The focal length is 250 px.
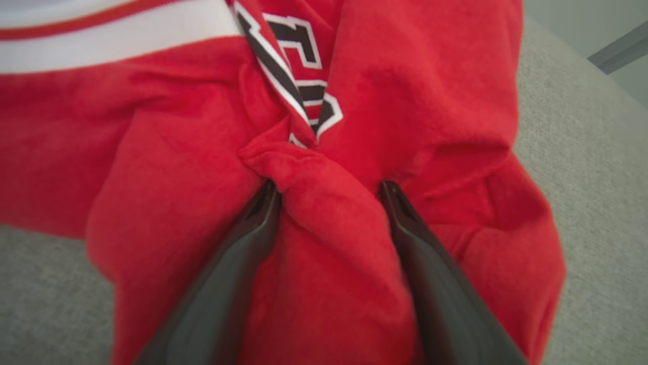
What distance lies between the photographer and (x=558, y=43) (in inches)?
5.48

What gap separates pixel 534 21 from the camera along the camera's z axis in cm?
13.9

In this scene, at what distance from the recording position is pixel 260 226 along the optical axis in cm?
7.7

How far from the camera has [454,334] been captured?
2.14 inches

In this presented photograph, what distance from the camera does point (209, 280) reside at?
0.200ft

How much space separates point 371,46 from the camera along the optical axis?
0.09m

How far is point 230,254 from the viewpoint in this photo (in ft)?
0.22

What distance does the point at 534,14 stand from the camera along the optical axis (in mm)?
141

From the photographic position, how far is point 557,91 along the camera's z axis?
14.0 cm
